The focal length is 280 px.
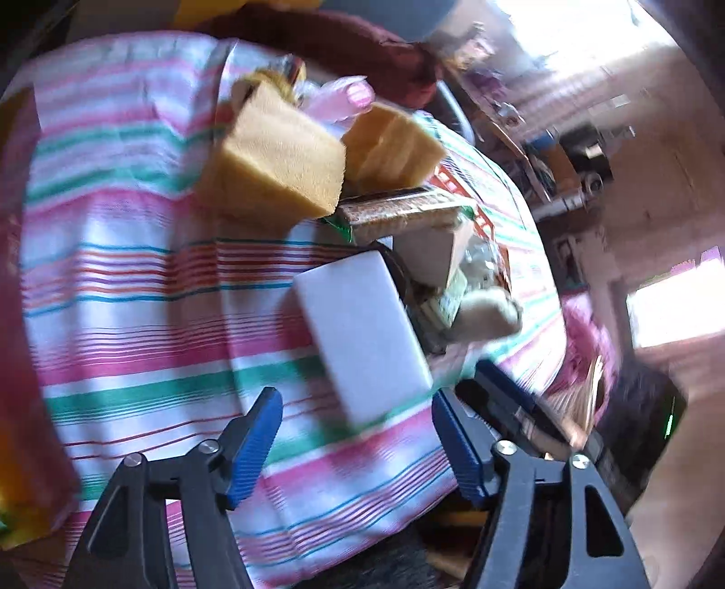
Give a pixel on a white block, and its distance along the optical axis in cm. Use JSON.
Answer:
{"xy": [362, 331], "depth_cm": 16.6}

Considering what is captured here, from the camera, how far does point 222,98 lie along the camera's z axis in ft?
0.527

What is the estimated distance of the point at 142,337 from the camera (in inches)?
4.58

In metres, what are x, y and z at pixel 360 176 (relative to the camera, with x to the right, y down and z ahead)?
(0.004, -0.105, 0.191)

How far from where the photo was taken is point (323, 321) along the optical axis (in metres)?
0.161

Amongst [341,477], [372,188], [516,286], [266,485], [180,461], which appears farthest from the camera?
[516,286]

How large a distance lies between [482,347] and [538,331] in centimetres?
26.2

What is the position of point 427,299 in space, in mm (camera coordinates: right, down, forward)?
(58, -13, 219)

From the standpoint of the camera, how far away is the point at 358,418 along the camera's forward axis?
0.161 meters

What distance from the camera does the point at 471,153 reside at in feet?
1.567

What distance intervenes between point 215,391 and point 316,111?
22.1cm

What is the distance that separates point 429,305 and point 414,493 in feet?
0.525

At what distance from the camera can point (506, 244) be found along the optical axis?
452 millimetres

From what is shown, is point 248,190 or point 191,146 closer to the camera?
point 248,190

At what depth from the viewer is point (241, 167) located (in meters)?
0.110

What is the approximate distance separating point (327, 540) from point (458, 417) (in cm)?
14.2

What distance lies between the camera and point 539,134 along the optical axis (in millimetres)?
1089

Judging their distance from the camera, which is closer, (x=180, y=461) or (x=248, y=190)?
(x=180, y=461)
